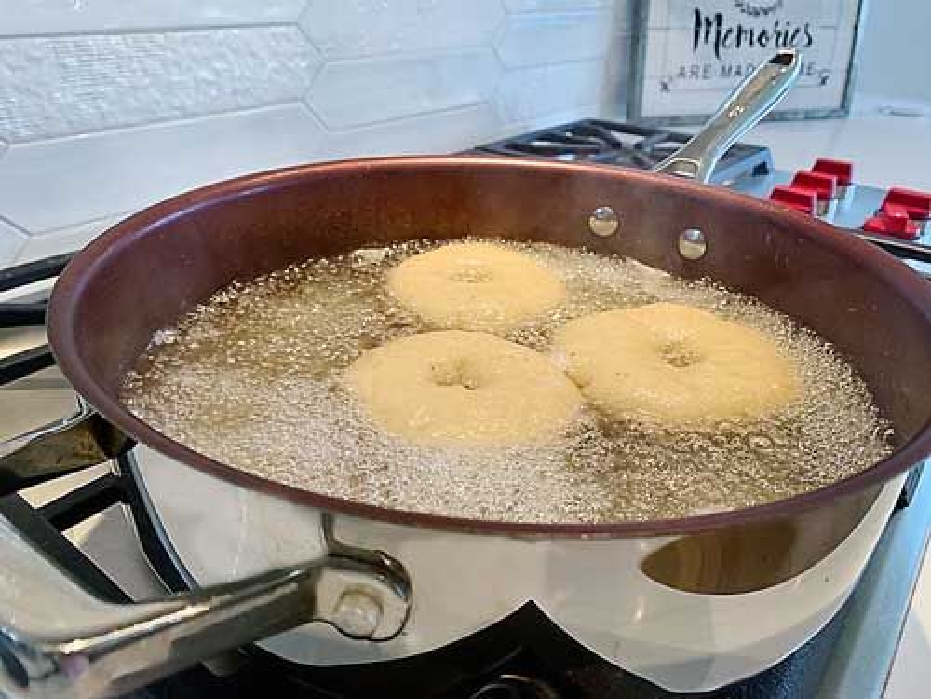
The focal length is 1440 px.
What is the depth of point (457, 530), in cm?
53.5
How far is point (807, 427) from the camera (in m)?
0.724
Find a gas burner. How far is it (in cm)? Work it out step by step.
Location: (626, 146)
Edges: (481, 146), (771, 161)
Apparent size = √((771 − 481)² + (161 − 146)²) = 290 px
Real size ≈ 22.1 cm
Distance = focal length × real size ÷ apparent size = 1440 × 22.1 ÷ 290 = 109.7 cm
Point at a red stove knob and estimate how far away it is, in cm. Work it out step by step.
Location: (892, 224)
Edges: (866, 220), (920, 230)
Apparent size = √((920 − 866)² + (230 − 220)²) = 55 px
Real size ≈ 3.6 cm
Distance = focal length × real size ÷ apparent size = 1440 × 3.6 ÷ 55 = 94.3 cm
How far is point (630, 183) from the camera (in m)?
0.810
